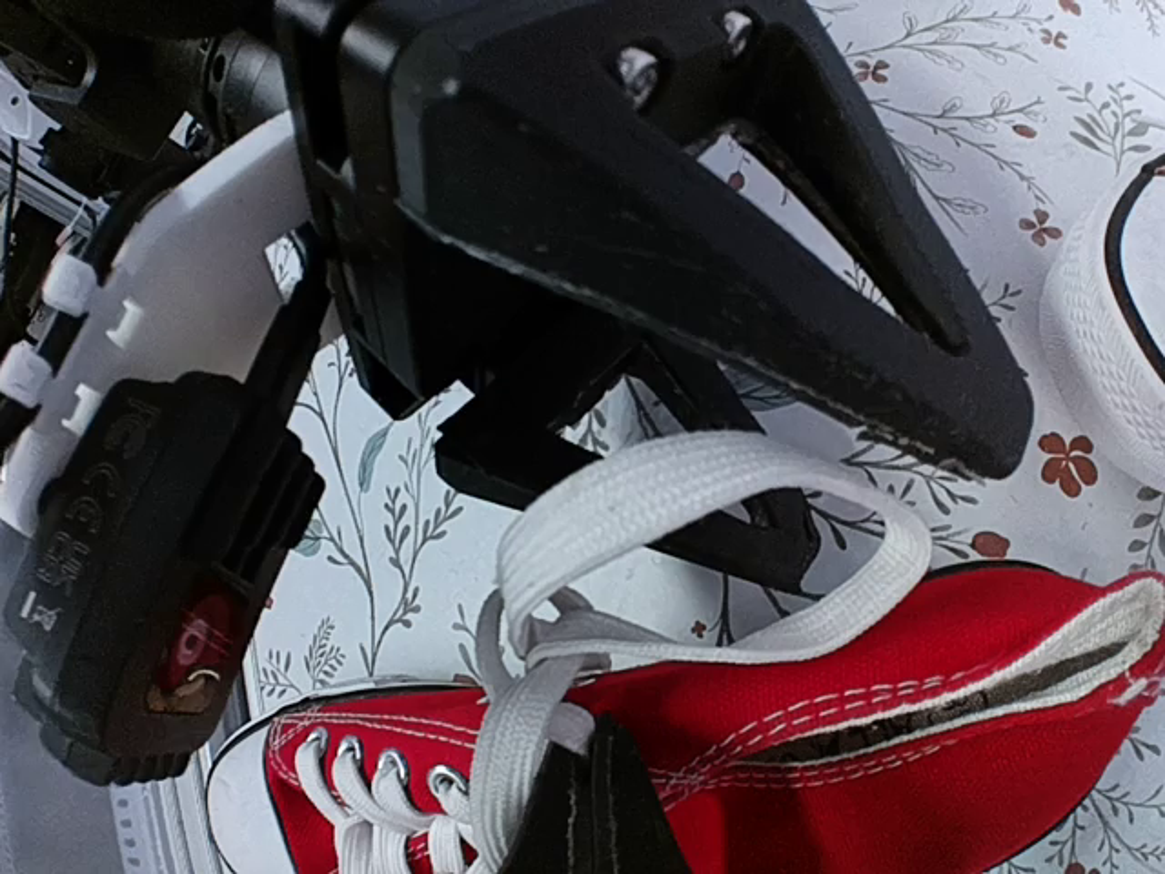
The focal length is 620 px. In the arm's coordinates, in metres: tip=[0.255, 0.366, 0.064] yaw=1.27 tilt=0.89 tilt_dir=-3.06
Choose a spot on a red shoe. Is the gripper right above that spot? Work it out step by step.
Red shoe: at (783, 769)
Where the gripper would land: (593, 750)
Error right in the image: about 0.027 m
Error up in the image: about -0.007 m
Image right, in the arm's axes = (cos(yaw), sin(yaw)) = (cos(1.27), sin(1.27)) = (0.296, 0.955)
Image up, in the arm's axes = (-sin(yaw), cos(yaw)) = (-0.955, 0.296)
Move = error right * image right + error up * image up = 0.027 * (0.296, 0.955) + (-0.007) * (-0.955, 0.296) = (0.015, 0.024) m
Goal = tip + move = (0.255, 0.366) + (0.015, 0.024) = (0.270, 0.390) m
Length of the move = sqrt(0.015^2 + 0.024^2) = 0.028 m
Lined up (within 0.02 m)? 0.028 >= 0.02, so no
